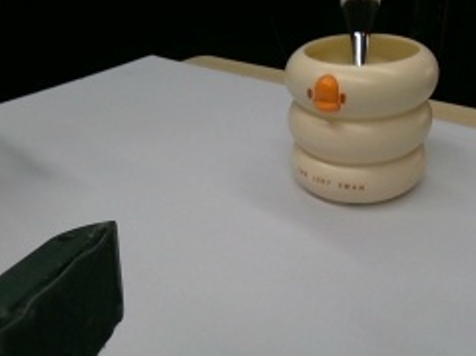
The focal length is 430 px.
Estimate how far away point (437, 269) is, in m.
0.251
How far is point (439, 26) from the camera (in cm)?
176.9
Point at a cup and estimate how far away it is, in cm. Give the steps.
Position in the image: (359, 114)
Endpoints: (287, 118), (431, 118)
Span in pixels = 431 - 287 = 144 px
Real span ≈ 9.7 cm
Depth = focal length · real span / span in pixels = 430 · 9.7 / 144 = 29.0 cm
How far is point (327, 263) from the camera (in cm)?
26.4
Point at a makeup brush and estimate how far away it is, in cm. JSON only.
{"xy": [361, 0], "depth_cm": 30.6}
